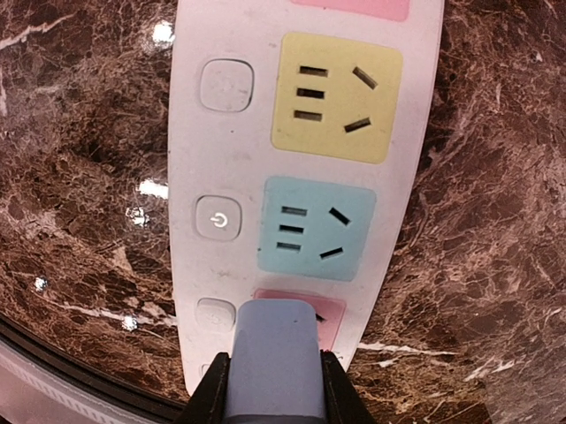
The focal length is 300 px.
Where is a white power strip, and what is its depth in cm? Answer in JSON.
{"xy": [239, 141], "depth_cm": 8.6}
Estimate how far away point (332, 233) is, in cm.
9.4
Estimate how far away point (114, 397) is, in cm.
21.2
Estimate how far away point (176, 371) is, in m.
0.18
